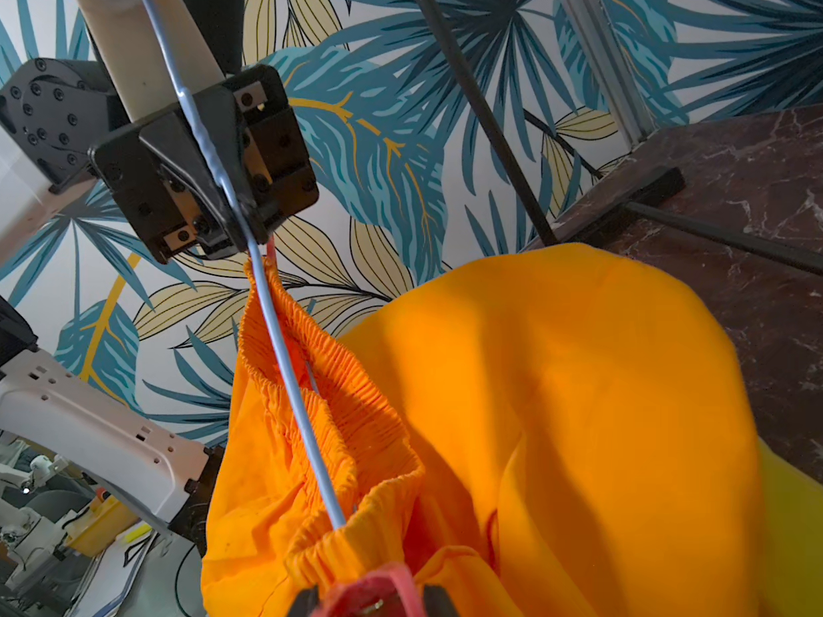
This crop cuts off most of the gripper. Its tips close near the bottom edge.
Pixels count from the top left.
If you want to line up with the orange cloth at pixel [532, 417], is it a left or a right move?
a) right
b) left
a
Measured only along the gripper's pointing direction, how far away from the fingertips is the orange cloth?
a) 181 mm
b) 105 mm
b
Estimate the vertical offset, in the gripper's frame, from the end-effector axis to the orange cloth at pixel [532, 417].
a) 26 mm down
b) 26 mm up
a
